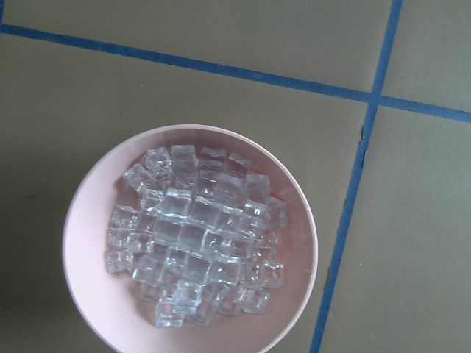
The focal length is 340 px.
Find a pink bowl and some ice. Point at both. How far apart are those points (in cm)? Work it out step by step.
Pink bowl: pixel (110, 308), depth ~ 30.3 cm
Ice: pixel (120, 260), depth ~ 32.0 cm
Offset across the image ~ 3.8 cm
Depth offset = 32.0 - 30.3 = 1.7 cm
Total distance = sqrt(offset across the image**2 + depth offset**2) = sqrt(3.8**2 + 1.7**2) = 4.2 cm
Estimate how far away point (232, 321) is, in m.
0.319
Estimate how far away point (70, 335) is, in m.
0.380
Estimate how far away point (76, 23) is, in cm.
35.5
